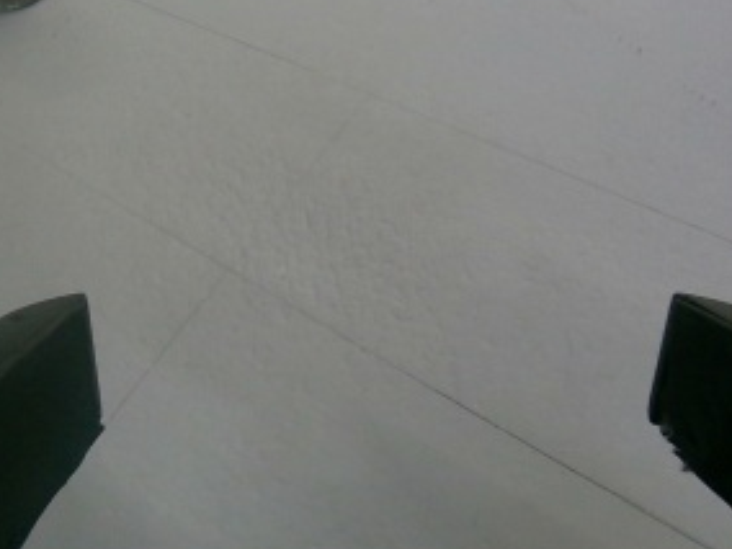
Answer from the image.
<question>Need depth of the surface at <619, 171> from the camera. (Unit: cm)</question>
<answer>20.7 cm.</answer>
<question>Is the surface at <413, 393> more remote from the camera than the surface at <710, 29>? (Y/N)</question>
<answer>N.</answer>
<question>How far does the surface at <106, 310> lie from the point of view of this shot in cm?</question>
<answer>18.7 cm.</answer>
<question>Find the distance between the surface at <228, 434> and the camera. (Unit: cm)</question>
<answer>16.7 cm.</answer>
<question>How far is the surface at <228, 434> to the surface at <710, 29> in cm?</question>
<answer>24.3 cm.</answer>
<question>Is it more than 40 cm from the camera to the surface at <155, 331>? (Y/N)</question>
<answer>N.</answer>
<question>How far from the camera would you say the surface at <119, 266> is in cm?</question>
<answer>19.4 cm.</answer>
